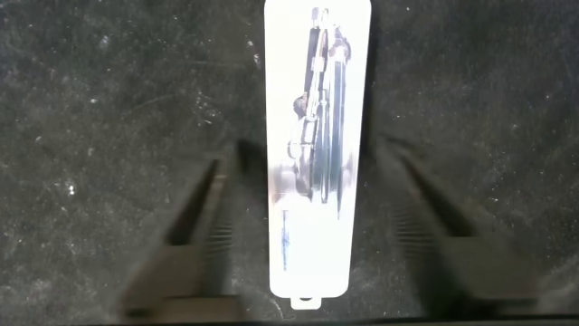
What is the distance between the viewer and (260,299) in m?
0.150

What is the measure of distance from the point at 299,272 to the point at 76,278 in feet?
0.364

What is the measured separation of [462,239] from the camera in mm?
73

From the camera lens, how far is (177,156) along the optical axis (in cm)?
12.5

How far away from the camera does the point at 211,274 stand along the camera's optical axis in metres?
0.071

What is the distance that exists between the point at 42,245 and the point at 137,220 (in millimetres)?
49

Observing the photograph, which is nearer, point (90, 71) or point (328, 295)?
point (90, 71)

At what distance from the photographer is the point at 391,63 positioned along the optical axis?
0.116m

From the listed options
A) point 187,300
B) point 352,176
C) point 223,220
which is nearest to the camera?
point 187,300

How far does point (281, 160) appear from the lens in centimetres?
11.0

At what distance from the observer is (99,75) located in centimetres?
11.4

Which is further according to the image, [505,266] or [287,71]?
[287,71]

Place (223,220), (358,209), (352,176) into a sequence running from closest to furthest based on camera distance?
(223,220) → (352,176) → (358,209)

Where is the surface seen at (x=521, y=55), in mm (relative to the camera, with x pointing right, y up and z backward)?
(95, 42, -116)

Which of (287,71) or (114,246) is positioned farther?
(114,246)

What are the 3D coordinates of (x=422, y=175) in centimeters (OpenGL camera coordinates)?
(4.5, -0.4, -9.5)

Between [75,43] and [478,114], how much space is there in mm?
164

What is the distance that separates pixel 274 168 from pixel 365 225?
57 mm

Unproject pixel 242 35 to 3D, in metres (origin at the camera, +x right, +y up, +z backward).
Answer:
(-0.016, 0.048, -0.111)

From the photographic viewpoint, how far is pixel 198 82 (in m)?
0.116

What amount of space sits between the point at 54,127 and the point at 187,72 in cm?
6.1

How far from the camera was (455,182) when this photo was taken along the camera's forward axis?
13.2cm
